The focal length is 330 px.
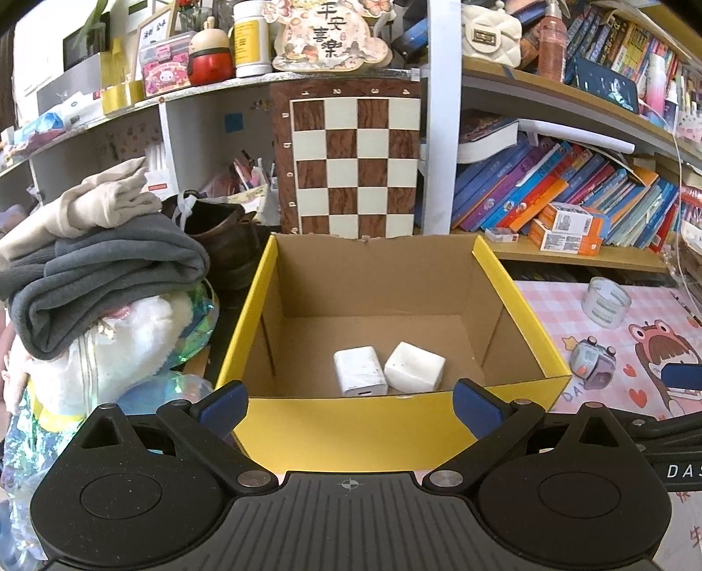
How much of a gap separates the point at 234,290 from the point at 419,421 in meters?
0.28

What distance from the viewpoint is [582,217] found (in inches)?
17.95

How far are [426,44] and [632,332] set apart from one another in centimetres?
54.3

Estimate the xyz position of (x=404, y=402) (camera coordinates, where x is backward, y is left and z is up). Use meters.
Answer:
(-0.189, -0.032, -0.059)

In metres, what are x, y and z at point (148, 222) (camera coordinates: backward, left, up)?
(-0.264, 0.196, 0.078)

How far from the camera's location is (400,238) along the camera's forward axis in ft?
1.16

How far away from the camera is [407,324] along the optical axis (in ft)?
1.34

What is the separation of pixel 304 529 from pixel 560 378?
0.679ft

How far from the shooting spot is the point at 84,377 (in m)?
0.19

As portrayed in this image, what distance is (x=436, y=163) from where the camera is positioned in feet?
1.29

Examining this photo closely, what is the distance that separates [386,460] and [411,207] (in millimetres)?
251

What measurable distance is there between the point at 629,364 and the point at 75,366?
629mm

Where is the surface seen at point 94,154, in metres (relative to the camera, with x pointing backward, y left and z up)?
(-0.597, 0.682, 0.395)

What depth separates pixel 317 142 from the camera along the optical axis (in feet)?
0.96

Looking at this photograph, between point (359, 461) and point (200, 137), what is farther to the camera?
point (200, 137)

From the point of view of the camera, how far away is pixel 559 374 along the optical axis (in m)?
0.20

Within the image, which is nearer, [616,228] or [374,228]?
[374,228]

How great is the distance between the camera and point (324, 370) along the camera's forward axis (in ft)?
1.15

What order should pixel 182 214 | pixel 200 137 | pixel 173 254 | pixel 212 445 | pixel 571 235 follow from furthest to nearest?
pixel 200 137, pixel 571 235, pixel 182 214, pixel 173 254, pixel 212 445

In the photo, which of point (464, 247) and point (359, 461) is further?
point (464, 247)

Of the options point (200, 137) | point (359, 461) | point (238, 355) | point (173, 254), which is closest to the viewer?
point (238, 355)

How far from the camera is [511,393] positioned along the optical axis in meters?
0.19

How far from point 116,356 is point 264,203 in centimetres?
37.0
